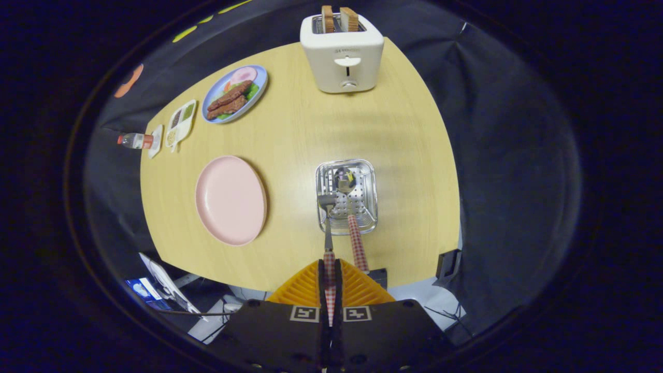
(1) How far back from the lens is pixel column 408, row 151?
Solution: 29.9 centimeters
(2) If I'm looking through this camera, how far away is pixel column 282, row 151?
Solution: 31.6 centimeters
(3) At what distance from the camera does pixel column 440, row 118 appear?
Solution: 29.4 centimeters
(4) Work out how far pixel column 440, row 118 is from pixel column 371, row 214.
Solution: 29.8 centimeters
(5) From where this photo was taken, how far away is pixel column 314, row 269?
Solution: 12.2 centimeters
